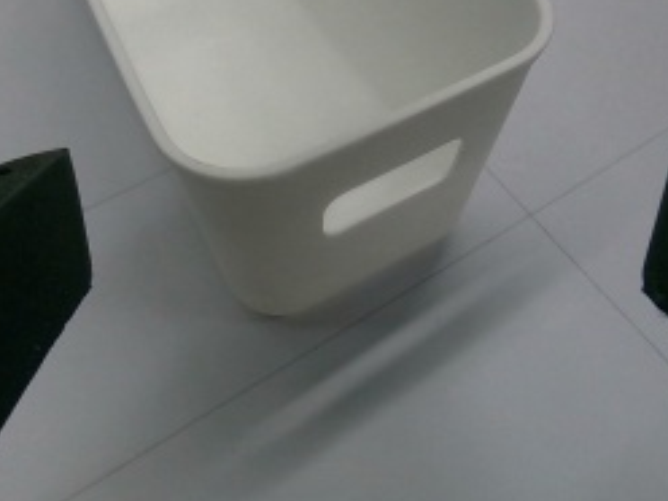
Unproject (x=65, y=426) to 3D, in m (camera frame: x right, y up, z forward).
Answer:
(-0.084, -0.055, 0.185)

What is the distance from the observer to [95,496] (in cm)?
17.5

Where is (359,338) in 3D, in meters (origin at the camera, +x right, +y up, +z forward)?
(0.009, -0.029, 0.197)

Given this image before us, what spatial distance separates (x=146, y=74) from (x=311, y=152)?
0.548 feet

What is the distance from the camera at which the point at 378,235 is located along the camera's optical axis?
172 millimetres

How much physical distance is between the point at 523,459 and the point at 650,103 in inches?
6.24

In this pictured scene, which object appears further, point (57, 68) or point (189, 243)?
point (57, 68)

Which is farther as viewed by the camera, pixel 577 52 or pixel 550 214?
pixel 577 52

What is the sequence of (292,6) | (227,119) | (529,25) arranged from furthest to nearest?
(292,6), (227,119), (529,25)

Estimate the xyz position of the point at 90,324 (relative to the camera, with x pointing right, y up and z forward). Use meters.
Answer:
(-0.083, -0.025, 0.200)

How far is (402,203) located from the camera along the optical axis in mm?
162

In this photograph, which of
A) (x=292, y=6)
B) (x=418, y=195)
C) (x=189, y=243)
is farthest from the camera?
(x=292, y=6)

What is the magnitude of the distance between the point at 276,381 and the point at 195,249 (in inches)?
2.28

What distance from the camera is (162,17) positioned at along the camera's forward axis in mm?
267

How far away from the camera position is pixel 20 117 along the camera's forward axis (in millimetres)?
244

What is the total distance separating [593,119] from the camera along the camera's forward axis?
238mm

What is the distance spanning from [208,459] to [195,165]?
0.342 ft

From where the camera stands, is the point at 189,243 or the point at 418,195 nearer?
the point at 418,195

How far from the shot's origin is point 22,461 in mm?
180

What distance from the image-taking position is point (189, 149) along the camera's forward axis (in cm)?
23.3

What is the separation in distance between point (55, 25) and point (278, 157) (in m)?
0.14

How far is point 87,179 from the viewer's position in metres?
0.23

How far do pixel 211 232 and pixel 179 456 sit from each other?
0.08 meters
